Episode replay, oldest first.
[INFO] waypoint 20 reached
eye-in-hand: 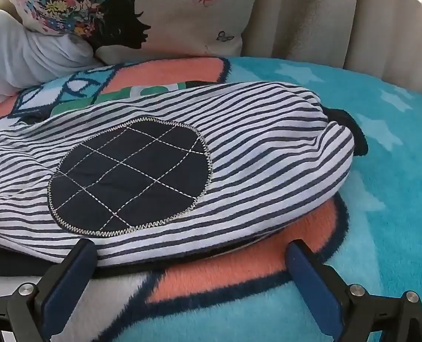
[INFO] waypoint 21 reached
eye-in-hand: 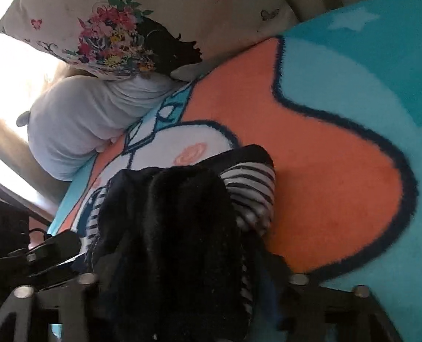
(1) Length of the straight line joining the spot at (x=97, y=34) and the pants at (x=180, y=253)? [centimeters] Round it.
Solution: 26
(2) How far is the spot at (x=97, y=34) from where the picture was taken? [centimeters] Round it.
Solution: 21
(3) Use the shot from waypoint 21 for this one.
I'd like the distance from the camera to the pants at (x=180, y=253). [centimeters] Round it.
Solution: 9
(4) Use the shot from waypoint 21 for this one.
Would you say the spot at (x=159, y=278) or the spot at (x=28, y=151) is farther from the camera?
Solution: spot at (x=28, y=151)
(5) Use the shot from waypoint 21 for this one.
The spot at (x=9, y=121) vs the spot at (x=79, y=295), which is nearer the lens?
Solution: spot at (x=79, y=295)
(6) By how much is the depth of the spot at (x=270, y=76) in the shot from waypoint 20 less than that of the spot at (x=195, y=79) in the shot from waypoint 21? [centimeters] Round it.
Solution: 8
